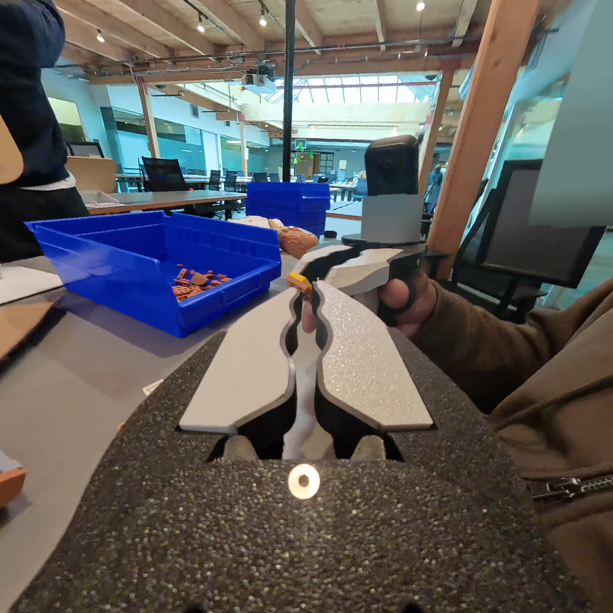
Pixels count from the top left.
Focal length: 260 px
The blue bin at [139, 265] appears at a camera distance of 10.6 inches.
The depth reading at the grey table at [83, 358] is 10.6 inches.
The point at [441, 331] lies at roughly 10.8 inches from the camera.
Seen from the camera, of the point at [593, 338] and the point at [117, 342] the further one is the point at [117, 342].
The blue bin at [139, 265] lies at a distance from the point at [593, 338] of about 15.9 inches.
